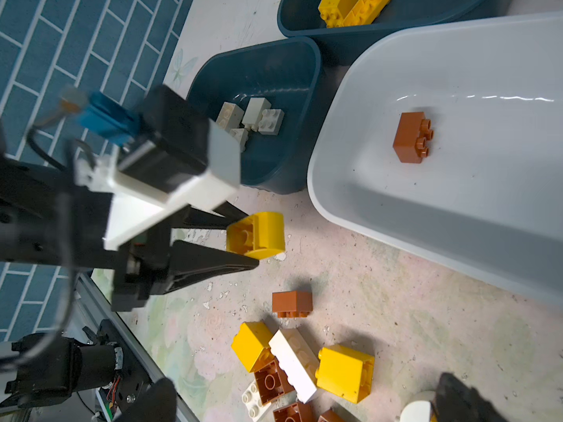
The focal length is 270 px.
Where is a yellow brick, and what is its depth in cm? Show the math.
Position in the image: (251, 348)
Endpoints: (241, 325), (267, 364)
Apparent span = sqrt((267 - 241)**2 + (364 - 325)**2) = 47 px
Actual span ~ 4.9 cm
Distance from the camera = focal length * actual span / apparent span = 270 * 4.9 / 47 = 28.1 cm
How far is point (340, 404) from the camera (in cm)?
25.2
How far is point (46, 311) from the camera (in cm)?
63.2
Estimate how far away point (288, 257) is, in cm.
32.0
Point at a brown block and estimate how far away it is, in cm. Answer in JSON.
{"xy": [293, 419], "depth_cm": 25.1}
